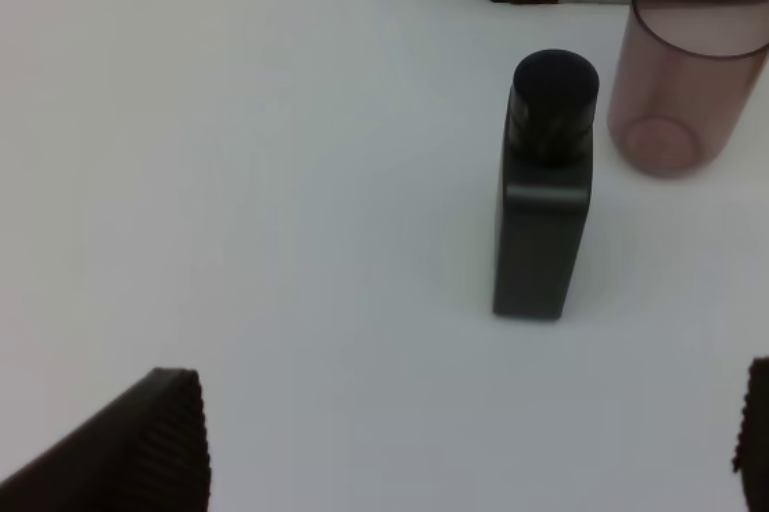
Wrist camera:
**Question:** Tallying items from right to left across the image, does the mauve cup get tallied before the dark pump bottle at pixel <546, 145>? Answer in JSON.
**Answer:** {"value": "yes"}

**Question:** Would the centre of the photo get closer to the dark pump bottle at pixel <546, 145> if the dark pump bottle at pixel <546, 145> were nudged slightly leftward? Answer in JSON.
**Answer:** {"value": "yes"}

